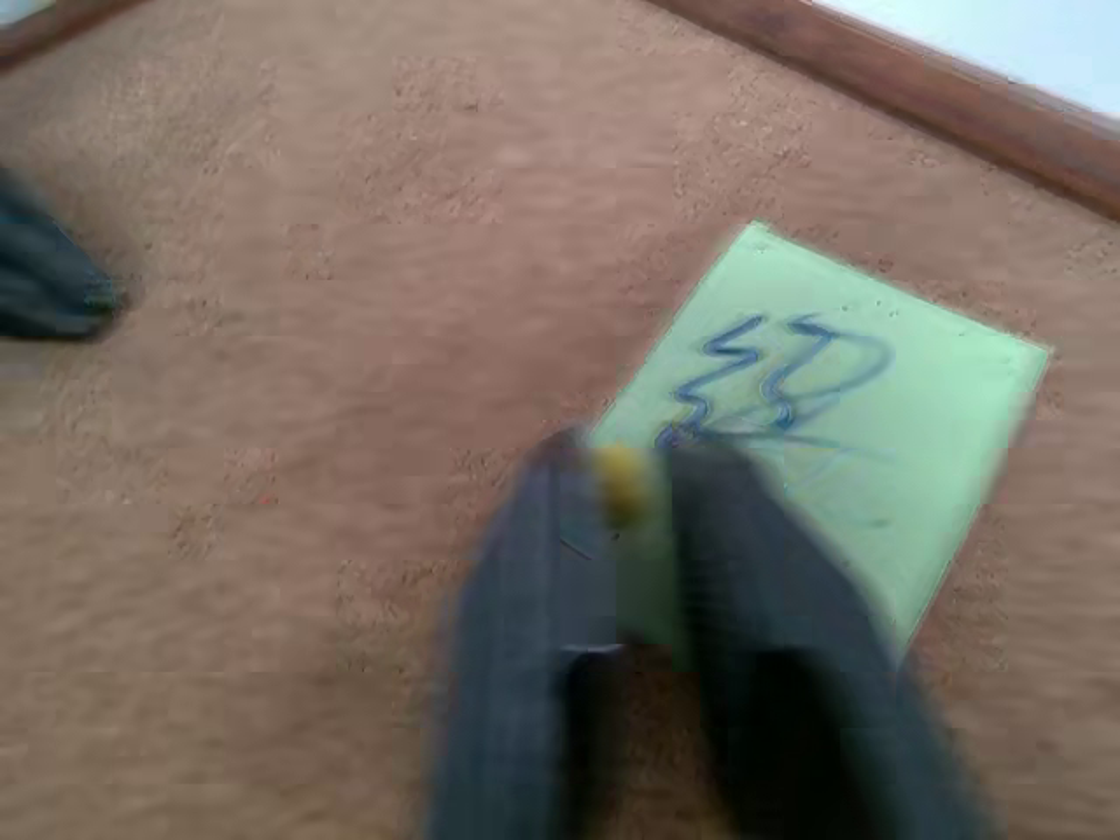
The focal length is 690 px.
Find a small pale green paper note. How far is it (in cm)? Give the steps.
Position in the image: (881, 403)
Endpoints: (684, 305), (979, 504)
Span in the image = sqrt((979 - 684)**2 + (504 - 305)**2) = 356 px
Physical span ~ 5.6 cm
Distance from the camera = focal length * physical span / span in the image = 690 * 5.6 / 356 = 10.9 cm
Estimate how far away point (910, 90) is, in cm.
14.4
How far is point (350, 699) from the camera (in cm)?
9.4
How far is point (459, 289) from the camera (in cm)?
13.1
